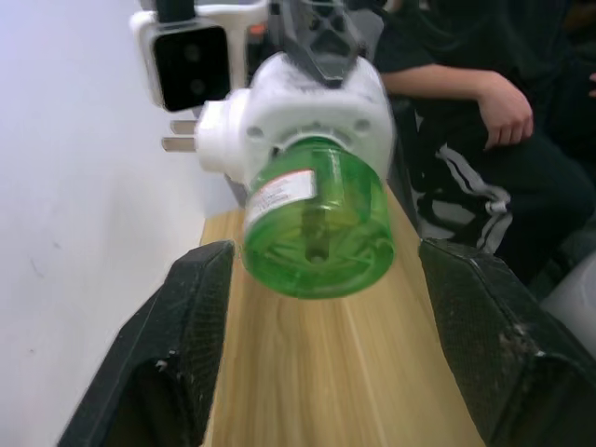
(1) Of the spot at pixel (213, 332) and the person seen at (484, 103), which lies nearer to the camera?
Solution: The nearer one is the spot at pixel (213, 332).
